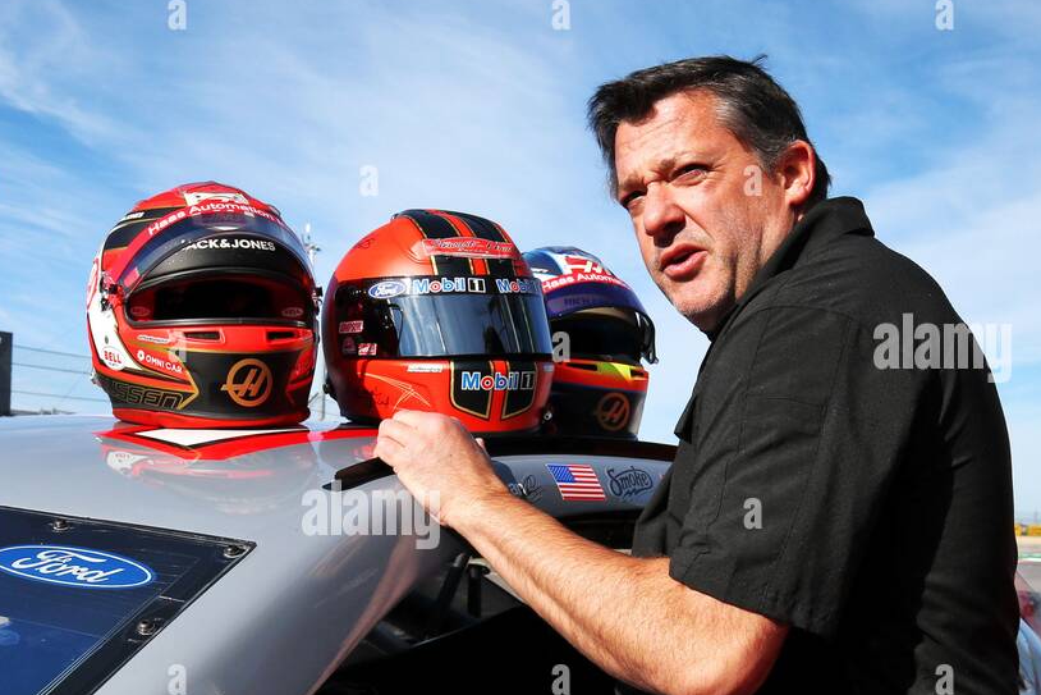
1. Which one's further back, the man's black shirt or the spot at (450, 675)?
spot at (450, 675)
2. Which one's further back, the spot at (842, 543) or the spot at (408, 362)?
spot at (408, 362)
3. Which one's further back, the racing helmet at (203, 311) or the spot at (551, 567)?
racing helmet at (203, 311)
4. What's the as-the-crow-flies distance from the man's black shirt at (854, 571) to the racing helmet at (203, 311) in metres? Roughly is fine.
1.0
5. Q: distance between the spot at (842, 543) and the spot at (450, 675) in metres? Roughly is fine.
0.8
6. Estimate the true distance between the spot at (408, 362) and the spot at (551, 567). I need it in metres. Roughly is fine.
0.7
